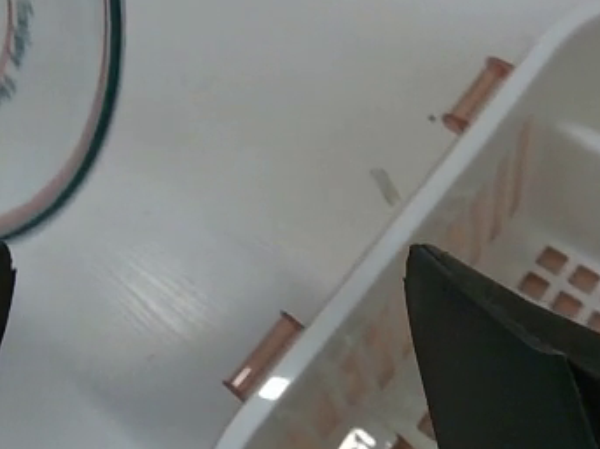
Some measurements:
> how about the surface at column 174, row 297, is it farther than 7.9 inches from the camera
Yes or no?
yes
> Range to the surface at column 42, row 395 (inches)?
18.7
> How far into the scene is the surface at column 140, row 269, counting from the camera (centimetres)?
50.2
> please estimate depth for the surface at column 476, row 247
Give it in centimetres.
41.2
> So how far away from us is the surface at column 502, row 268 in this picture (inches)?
18.0
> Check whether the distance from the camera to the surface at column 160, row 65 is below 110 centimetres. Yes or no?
yes
